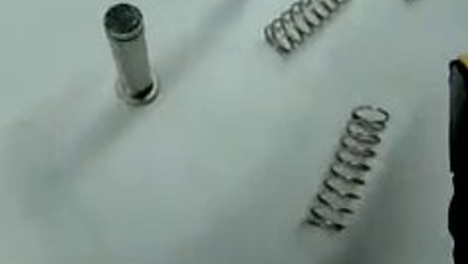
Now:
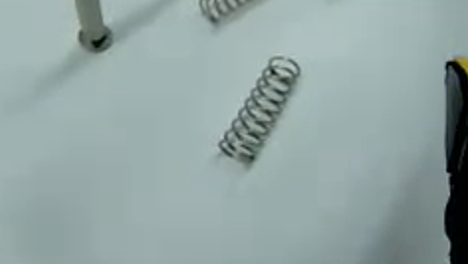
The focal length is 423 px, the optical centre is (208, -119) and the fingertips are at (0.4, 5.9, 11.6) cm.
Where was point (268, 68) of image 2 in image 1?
[354, 119]
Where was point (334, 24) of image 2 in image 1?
[417, 46]
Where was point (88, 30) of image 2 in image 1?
[128, 80]
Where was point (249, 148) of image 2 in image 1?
[340, 218]
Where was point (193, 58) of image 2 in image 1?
[263, 107]
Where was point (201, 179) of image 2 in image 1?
[284, 252]
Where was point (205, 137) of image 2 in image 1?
[288, 210]
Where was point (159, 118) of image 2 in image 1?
[232, 190]
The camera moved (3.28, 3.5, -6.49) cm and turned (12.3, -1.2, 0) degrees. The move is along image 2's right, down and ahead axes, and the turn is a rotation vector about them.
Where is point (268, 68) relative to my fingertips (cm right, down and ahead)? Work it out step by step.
In image 1: (354, 119)
Lens distortion: too large to triangulate
Estimated depth ≈ 18.7 cm
Right of the camera ≈ 2.9 cm
Down from the camera ≈ 9.0 cm
Offset = (right, down, depth) − fingertips = (2.9, 9.0, 18.7) − (0.4, 5.9, 11.6) = (2.5, 3.1, 7.1) cm
If I closed now, would that point be between the fingertips? no
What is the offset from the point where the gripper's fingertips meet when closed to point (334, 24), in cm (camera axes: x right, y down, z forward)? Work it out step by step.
In image 1: (417, 46)
Lens distortion: too large to triangulate
Estimated depth ≈ 21.7 cm
Right of the camera ≈ 7.0 cm
Down from the camera ≈ 7.9 cm
Offset = (right, down, depth) − fingertips = (7.0, 7.9, 21.7) − (0.4, 5.9, 11.6) = (6.6, 2.0, 10.1) cm
If I closed now, would that point be between the fingertips? no
